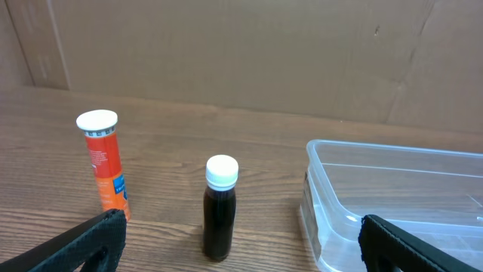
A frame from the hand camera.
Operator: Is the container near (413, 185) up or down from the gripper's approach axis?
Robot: The gripper should go down.
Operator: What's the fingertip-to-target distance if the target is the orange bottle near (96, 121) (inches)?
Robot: 7.6 in, roughly.
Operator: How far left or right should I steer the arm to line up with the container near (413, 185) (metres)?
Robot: Close to 0.238 m to the right.
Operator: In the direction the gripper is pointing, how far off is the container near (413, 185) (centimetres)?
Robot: Roughly 20.4 cm ahead of the tips.
